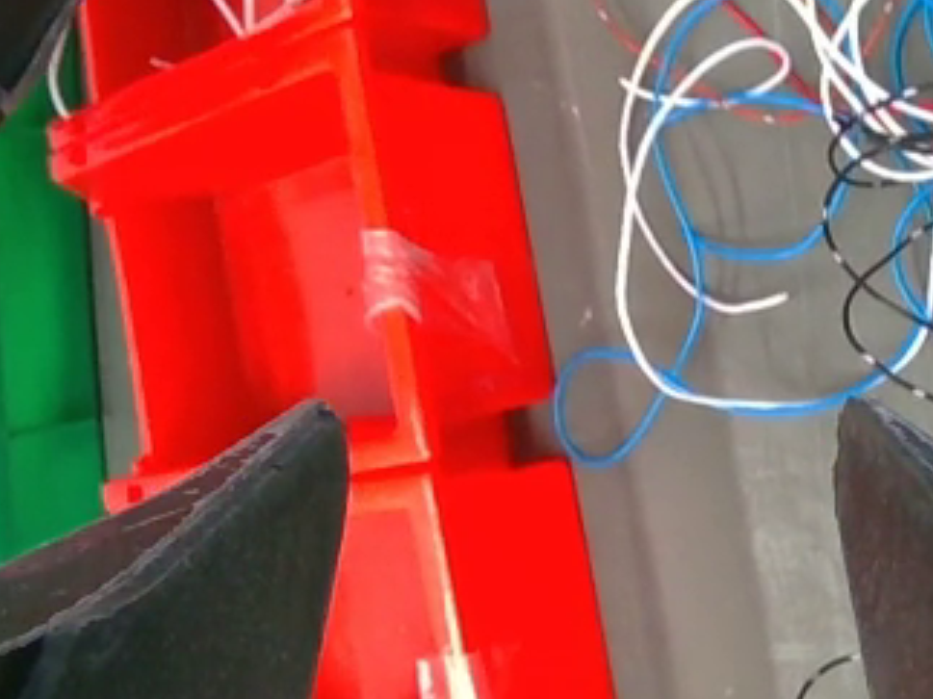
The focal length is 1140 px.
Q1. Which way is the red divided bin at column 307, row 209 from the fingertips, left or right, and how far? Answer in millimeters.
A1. left by 111

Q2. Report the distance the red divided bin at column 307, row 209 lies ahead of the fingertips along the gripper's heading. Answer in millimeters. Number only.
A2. 208

